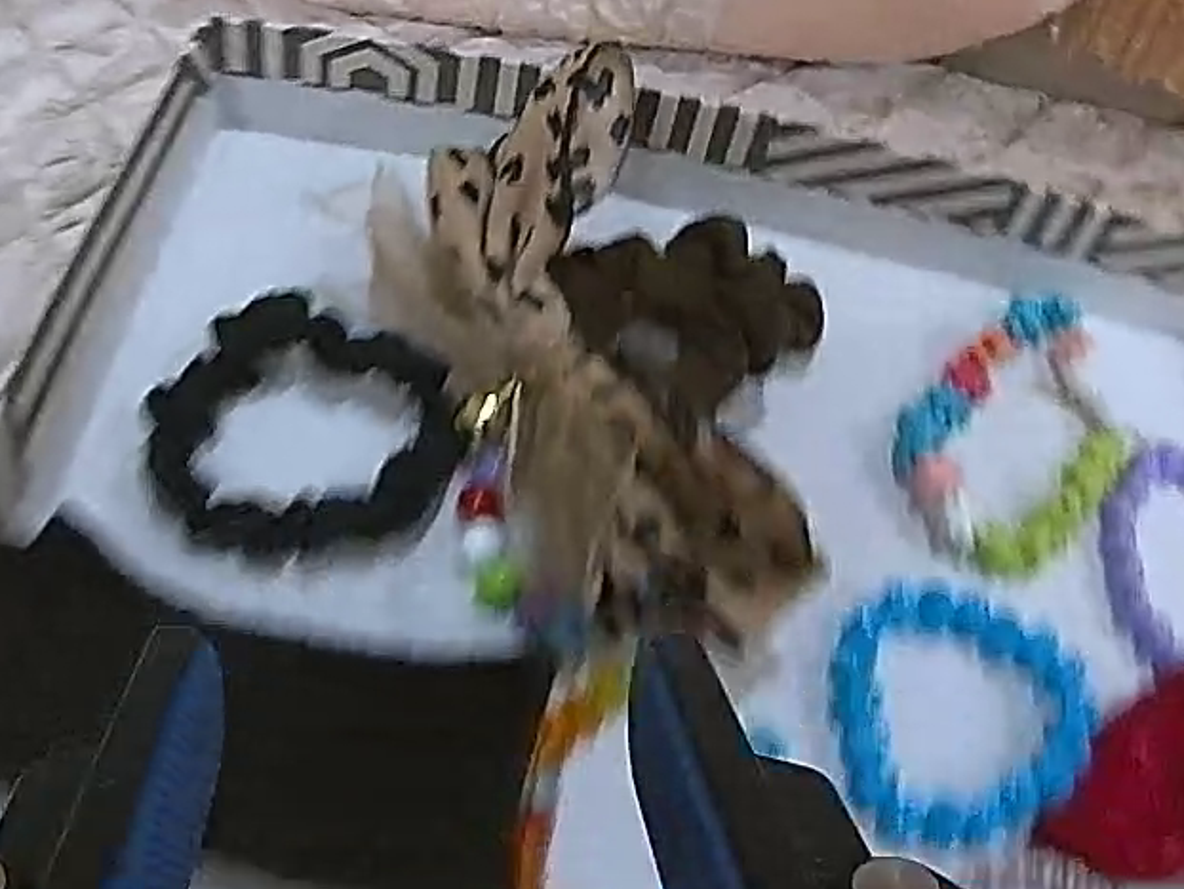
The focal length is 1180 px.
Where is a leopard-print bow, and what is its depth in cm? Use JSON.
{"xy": [650, 522], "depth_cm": 21.6}
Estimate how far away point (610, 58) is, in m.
0.254
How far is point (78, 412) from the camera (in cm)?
25.1
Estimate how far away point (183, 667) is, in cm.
10.8
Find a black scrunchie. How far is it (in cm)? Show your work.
Location: (259, 530)
Edges: (148, 452), (448, 392)
Size in pixels = √((448 - 148)² + (452 - 392)²) = 306 px
Actual size ≈ 6.6 cm
Depth = focal length × actual size / size in pixels = 1180 × 6.6 / 306 = 25.5 cm
